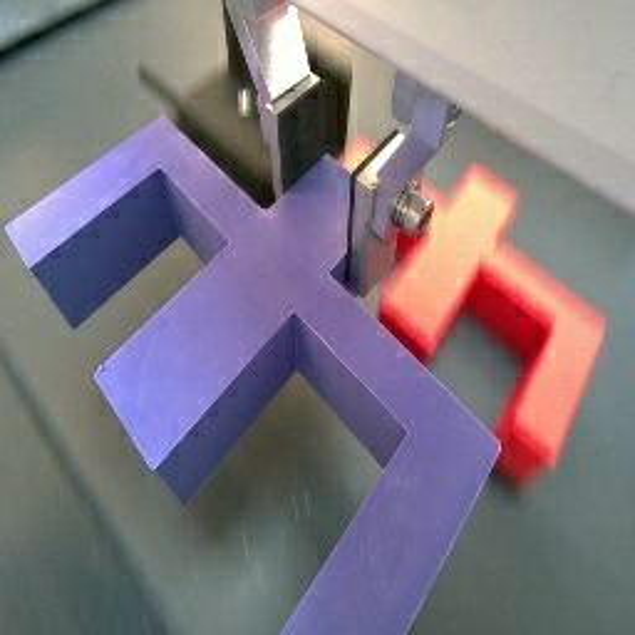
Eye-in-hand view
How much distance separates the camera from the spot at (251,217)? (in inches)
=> roughly 6 inches
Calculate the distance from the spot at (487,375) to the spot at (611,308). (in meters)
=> roughly 0.09 meters
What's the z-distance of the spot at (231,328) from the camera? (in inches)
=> roughly 5 inches
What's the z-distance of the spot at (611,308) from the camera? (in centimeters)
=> roughly 24 centimeters
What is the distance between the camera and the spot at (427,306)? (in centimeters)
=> roughly 20 centimeters
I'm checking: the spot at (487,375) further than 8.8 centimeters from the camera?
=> yes
